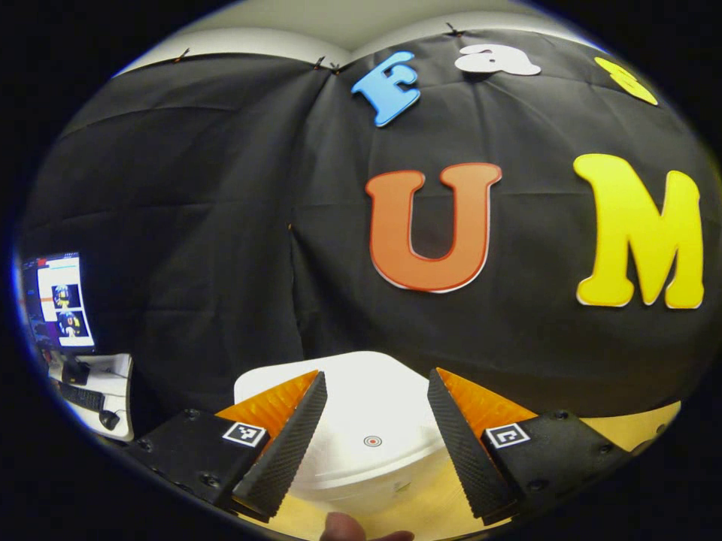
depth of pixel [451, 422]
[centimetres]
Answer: The camera is 8.6 cm from pixel [451, 422].
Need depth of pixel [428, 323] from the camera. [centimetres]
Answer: Close to 44.8 cm.
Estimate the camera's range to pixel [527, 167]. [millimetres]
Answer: Roughly 306 mm from the viewpoint.
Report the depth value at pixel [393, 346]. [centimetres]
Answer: The camera is 49.6 cm from pixel [393, 346].
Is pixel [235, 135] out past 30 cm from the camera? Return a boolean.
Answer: true
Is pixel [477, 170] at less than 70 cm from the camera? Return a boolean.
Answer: true
